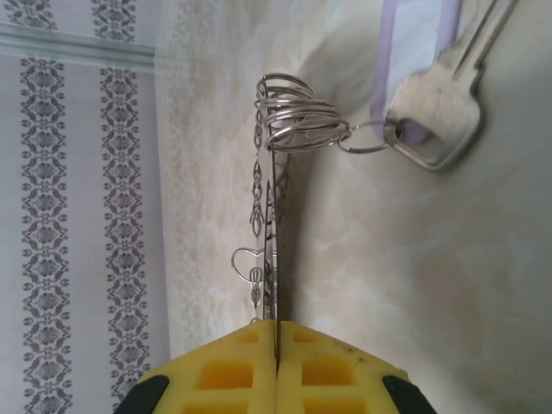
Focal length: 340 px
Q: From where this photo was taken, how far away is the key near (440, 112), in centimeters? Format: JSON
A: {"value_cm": 8.5}
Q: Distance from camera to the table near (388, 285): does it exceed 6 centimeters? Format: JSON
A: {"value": true}
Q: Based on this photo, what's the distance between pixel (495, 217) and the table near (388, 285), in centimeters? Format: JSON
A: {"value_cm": 4.0}
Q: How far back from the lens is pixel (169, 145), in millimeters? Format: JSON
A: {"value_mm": 527}
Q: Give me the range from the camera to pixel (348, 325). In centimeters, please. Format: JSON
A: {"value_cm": 12.4}
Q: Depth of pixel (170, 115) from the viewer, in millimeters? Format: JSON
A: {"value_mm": 505}
